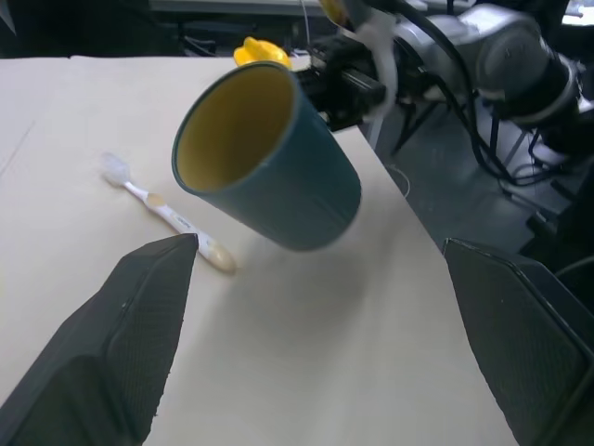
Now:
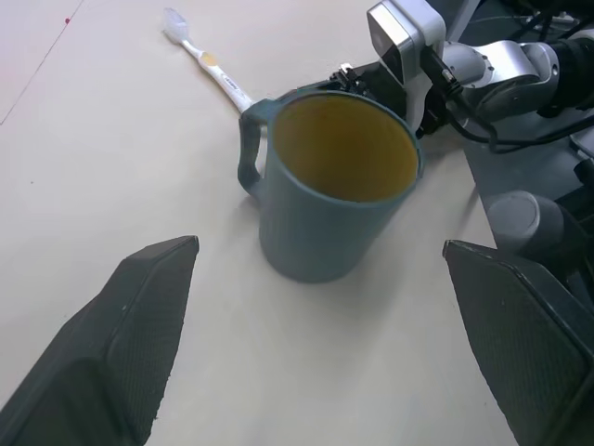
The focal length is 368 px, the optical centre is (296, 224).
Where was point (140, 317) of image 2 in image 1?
on the gripper
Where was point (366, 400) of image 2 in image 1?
out of view
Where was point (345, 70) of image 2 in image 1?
moved
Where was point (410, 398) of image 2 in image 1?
out of view
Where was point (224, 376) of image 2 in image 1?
out of view
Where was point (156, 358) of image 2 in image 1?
on the gripper
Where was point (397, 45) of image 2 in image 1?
moved
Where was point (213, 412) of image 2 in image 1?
out of view
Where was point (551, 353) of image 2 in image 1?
on the gripper
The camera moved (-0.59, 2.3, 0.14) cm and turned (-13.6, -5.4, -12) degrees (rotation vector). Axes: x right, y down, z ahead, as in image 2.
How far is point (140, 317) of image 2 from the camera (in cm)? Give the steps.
In image 1: it moves with the camera, so can't triangulate
Depth by eye: about 6.6 cm
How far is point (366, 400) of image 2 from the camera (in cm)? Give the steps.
In image 1: out of view, so can't triangulate
Depth by eye: about 21.0 cm
